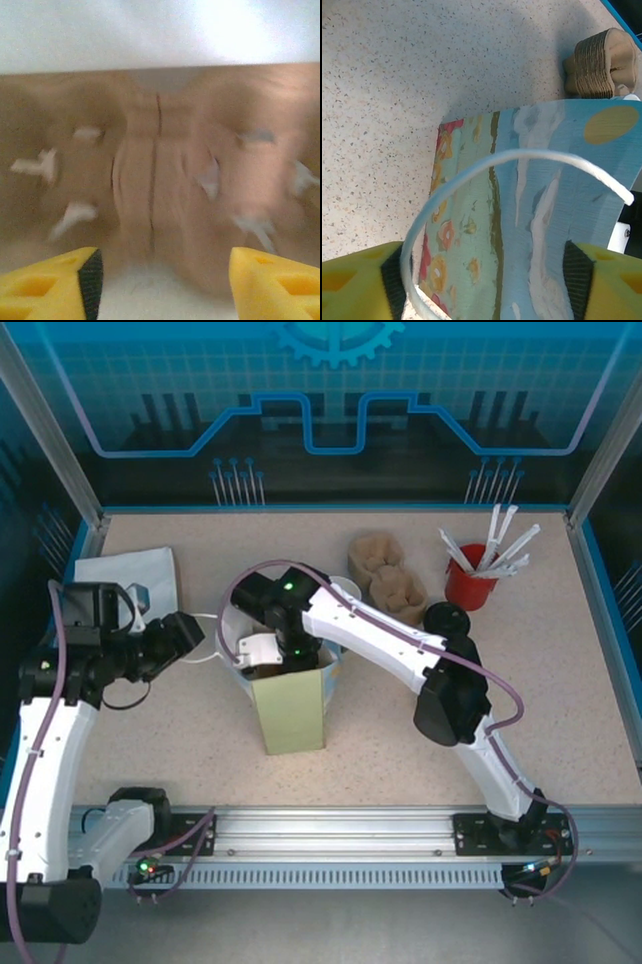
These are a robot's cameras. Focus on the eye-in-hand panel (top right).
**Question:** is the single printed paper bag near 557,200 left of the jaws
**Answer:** no

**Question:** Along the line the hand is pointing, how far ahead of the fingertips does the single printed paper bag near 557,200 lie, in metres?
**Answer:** About 0.060 metres along the axis.

